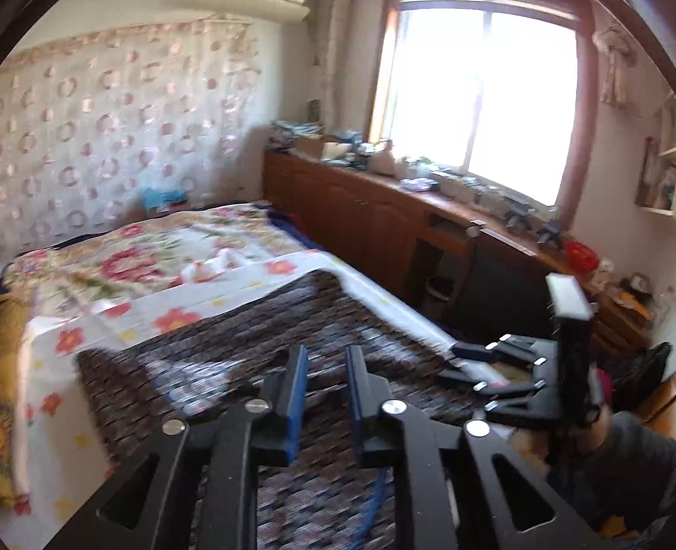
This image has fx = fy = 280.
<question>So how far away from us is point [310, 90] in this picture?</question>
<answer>Around 1.88 m</answer>
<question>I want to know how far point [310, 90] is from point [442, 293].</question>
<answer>Around 1.85 m</answer>
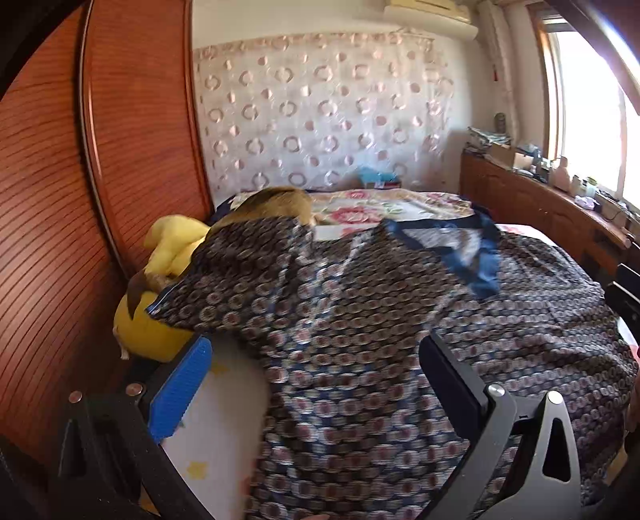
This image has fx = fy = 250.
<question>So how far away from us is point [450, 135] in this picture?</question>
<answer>Around 1.66 m</answer>
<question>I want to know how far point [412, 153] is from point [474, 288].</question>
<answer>Around 1.91 m</answer>
